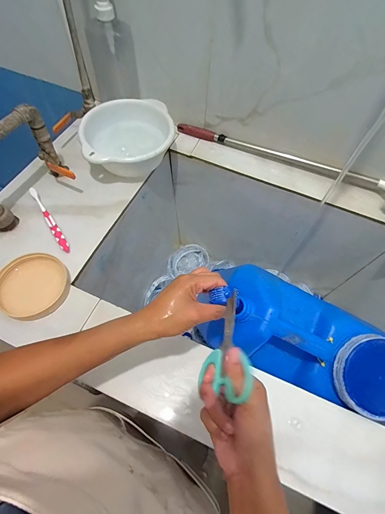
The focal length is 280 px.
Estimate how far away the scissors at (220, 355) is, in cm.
30.9
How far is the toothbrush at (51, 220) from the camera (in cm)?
57.5
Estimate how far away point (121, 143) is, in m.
0.60
